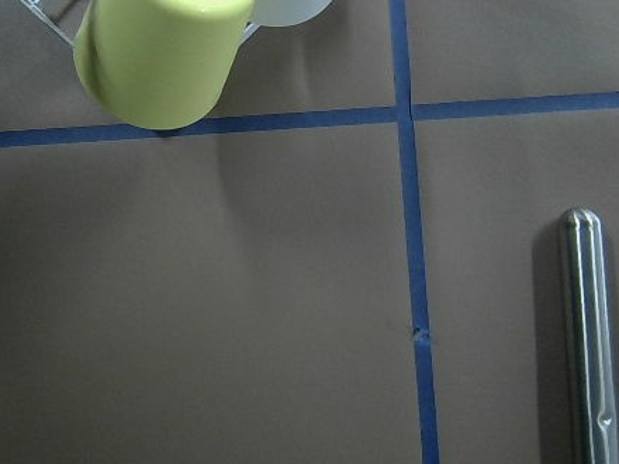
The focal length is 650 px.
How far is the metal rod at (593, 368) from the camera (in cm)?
36.0
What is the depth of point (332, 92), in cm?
40.2
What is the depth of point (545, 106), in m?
0.396
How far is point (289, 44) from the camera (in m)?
0.404
